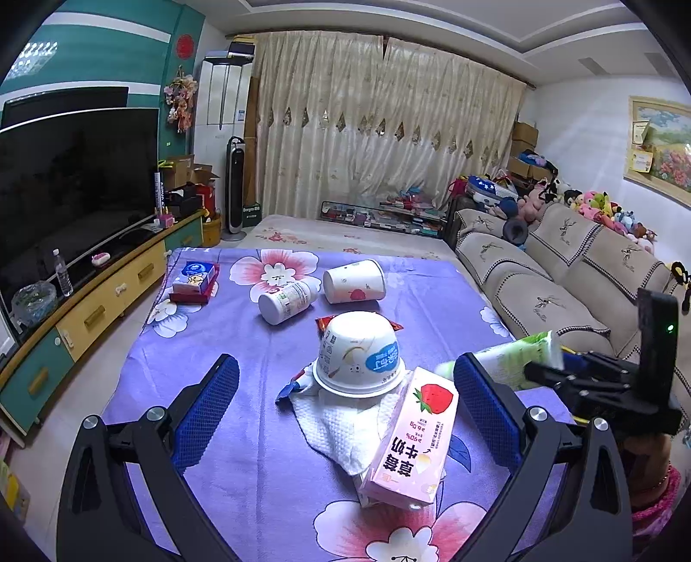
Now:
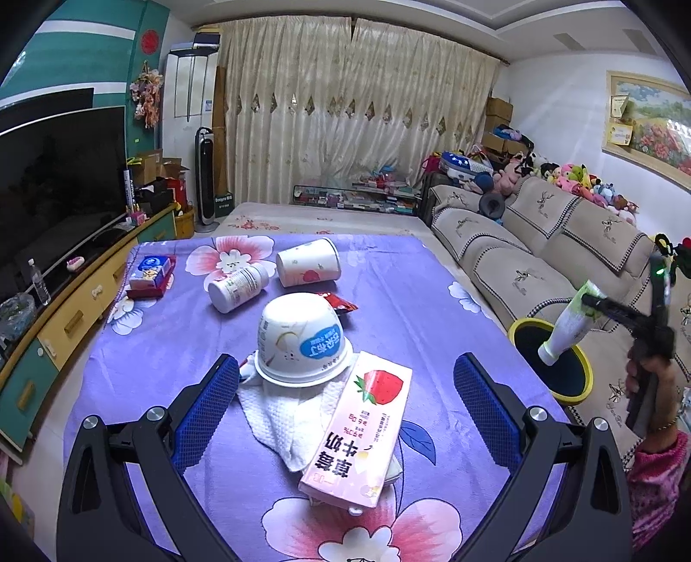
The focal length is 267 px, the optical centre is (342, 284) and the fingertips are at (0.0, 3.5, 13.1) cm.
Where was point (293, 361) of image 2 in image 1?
[357, 373]
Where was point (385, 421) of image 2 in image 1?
[440, 428]
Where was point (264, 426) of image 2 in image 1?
[319, 434]
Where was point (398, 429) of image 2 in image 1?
[450, 436]
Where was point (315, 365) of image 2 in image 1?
[376, 378]
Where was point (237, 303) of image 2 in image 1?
[287, 316]
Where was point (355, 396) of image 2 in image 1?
[414, 406]
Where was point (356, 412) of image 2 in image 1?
[415, 420]
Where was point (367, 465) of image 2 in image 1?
[426, 466]
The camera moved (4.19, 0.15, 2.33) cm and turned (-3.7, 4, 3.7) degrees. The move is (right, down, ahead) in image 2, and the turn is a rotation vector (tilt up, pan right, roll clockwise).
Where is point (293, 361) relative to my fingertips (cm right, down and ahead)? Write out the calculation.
Same point in image 1: (357, 373)
Lens distortion: too large to triangulate
Estimated depth ~ 20.6 cm
Right of the camera ~ -4.0 cm
Down from the camera ~ 6.2 cm
From the fingertips = (right, down, depth) - fingertips = (-4.0, 6.2, 20.6) - (0.0, 3.5, 13.1) = (-4.0, 2.7, 7.5) cm
Between the fingers? no
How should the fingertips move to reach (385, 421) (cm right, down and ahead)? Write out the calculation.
Same point in image 1: (440, 428)
Lens distortion: too large to triangulate
Estimated depth ~ 17.1 cm
Right of the camera ~ 3.1 cm
Down from the camera ~ 9.8 cm
From the fingertips = (right, down, depth) - fingertips = (3.1, 9.8, 17.1) - (0.0, 3.5, 13.1) = (3.1, 6.3, 4.0) cm
Between the fingers? no
